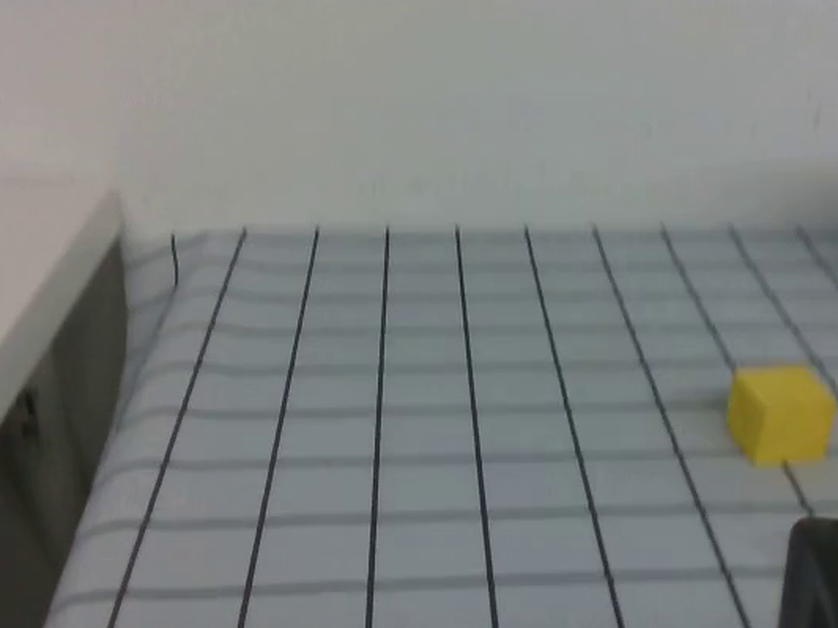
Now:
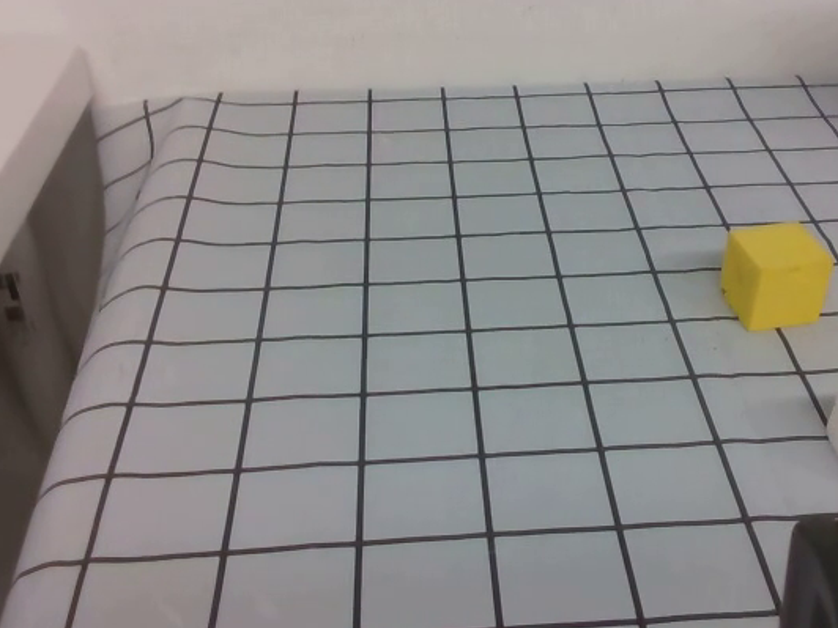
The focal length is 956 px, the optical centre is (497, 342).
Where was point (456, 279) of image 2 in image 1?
[466, 407]
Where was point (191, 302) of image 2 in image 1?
[208, 426]
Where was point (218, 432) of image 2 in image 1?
[229, 552]
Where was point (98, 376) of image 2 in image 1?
[113, 494]
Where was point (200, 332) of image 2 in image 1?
[216, 453]
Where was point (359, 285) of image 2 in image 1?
[373, 412]
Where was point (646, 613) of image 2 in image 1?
out of view
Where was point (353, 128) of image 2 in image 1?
[371, 263]
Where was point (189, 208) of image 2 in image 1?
[211, 335]
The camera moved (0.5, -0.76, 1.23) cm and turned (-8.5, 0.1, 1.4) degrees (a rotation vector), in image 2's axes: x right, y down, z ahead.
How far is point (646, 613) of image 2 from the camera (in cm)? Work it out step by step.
In image 1: out of view, so can't triangulate
Depth ≈ 34.6 cm
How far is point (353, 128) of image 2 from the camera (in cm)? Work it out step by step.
In image 1: (371, 263)
Lens distortion: small
Without the rotation = (371, 263) rotated by (8.5, -0.1, -1.4) degrees = (363, 121)
Shift in x = 363 − 353 = 10 px
Pixels from centre = 363 − 497 = -134 px
Depth = (focal length × move right − pixels from centre × move ahead) / shift = (956 × 0.5 − (-134) × 1.23) / 10 = (478 − (-164.82)) / 10 = 642.82 / 10 = 64.3 cm
